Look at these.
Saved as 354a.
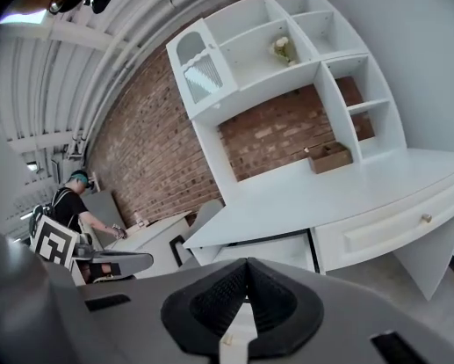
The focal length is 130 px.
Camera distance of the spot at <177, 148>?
About 117.8 cm.
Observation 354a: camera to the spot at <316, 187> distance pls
About 41.3 cm.
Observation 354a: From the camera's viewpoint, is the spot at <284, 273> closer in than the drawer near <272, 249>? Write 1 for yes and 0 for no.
1
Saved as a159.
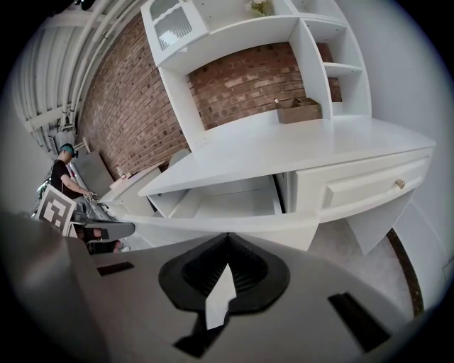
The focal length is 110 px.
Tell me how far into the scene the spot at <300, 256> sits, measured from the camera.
About 5.5 cm.
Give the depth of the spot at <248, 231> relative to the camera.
About 10.3 cm.
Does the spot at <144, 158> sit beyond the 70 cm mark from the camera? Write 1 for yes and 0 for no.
1
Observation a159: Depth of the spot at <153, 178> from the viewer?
About 84.3 cm.
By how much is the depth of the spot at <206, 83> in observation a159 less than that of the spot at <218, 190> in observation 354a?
51.4 cm.
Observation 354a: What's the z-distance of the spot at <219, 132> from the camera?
About 98.8 cm.
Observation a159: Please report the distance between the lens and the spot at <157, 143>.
About 92.9 cm.
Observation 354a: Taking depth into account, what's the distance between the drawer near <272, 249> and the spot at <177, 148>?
About 111.6 cm.
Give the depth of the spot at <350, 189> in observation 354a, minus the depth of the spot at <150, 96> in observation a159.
-39.7 cm.
